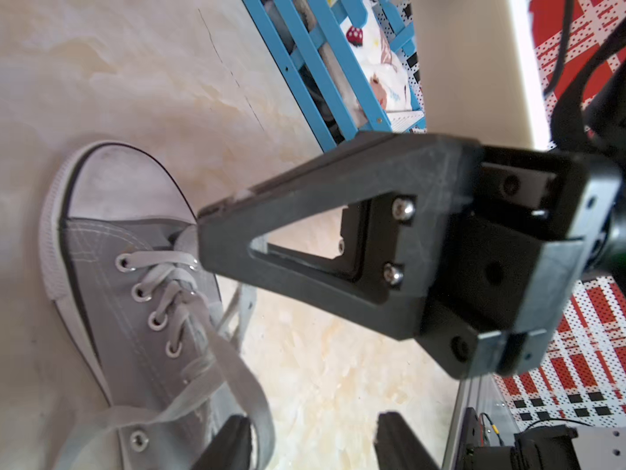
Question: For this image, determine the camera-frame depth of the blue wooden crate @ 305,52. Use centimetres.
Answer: 41.2 cm

